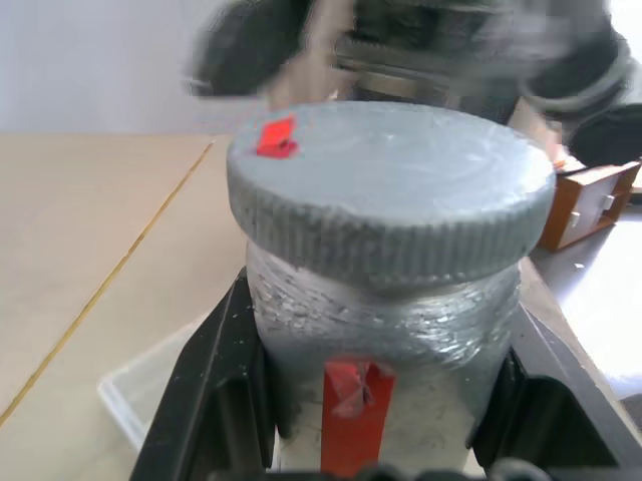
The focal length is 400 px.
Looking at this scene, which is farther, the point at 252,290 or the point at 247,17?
the point at 247,17

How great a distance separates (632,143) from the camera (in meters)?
0.281

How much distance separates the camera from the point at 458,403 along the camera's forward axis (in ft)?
0.201

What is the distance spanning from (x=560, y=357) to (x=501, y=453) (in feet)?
0.063

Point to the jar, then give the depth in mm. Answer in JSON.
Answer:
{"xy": [387, 376], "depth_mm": 57}

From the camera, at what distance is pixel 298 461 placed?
0.238 ft

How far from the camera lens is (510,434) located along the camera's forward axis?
2.53 inches

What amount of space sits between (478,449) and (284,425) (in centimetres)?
3.5

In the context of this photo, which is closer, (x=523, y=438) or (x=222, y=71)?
(x=523, y=438)

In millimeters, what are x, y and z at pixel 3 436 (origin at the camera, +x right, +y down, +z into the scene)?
(-184, 112, 224)

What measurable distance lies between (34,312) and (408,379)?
354 millimetres

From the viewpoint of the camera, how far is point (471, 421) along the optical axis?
6.5 cm

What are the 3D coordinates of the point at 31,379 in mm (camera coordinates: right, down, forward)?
(-193, 91, 257)

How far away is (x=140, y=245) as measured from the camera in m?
0.387

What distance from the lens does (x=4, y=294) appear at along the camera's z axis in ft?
1.078

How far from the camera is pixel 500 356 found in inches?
2.44

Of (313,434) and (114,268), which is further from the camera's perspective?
(114,268)
